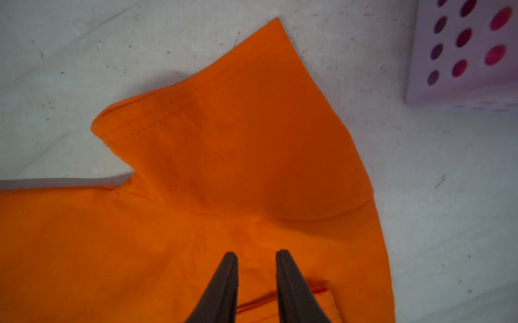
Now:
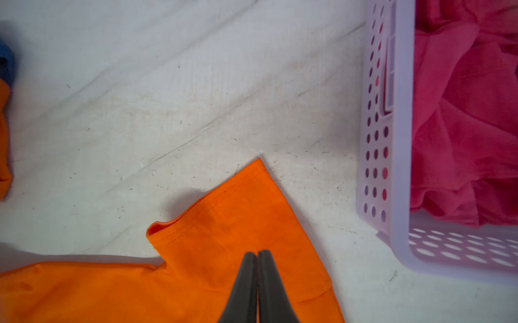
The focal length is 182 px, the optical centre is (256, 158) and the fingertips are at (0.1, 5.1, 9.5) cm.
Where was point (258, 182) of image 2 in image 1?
[273, 59]
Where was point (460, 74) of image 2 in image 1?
out of view
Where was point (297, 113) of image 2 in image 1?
out of view
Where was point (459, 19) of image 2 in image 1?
out of view
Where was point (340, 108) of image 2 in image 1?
out of view
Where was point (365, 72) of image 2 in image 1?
out of view
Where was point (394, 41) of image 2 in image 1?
out of view
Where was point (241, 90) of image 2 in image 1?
out of view
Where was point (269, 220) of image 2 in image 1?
[290, 115]
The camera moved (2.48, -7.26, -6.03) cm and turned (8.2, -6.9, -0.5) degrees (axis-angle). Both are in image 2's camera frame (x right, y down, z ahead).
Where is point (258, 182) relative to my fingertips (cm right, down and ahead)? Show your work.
In image 1: (273, 59)
Lens distortion: small
With the camera's turn undone = (273, 59) rotated by (-8.2, 6.9, 0.5) degrees = (294, 89)
Shift in y = 89 - 182 = -93 px
Pixels from centre = 89 - 158 = -69 px
Depth = (focal length * move down - pixels from centre * move ahead) / shift = (182 * (-7.26) - (-69) * (-6.03)) / (-93) = (-1321.32 - 416.07) / (-93) = -1737.39 / (-93) = 18.7 cm
Right of the camera: about 0.2 cm
Down from the camera: about 2.3 cm
Offset = (right, down, depth) - fingertips = (0.2, 2.3, 18.7) - (0.1, 5.1, 9.5) = (0.1, -2.8, 9.2) cm
Between the fingers? no
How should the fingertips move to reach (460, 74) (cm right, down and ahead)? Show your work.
In image 1: out of view, so can't triangulate
Estimated depth: about 15.2 cm
Right of the camera: about 17.1 cm
Down from the camera: about -6.5 cm
Offset = (right, down, depth) - fingertips = (17.1, -6.5, 15.2) - (0.1, 5.1, 9.5) = (17.0, -11.6, 5.7) cm
Between the fingers? no
